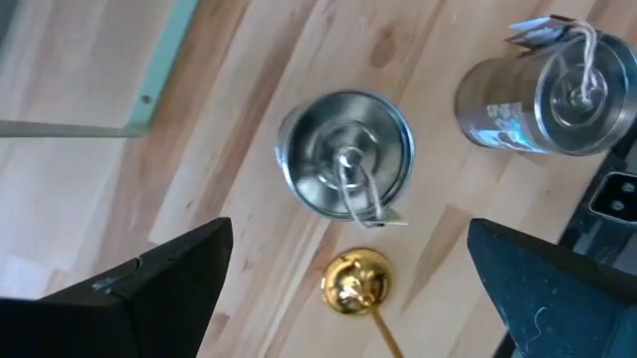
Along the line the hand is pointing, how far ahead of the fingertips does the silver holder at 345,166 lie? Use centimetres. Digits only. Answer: 7.9
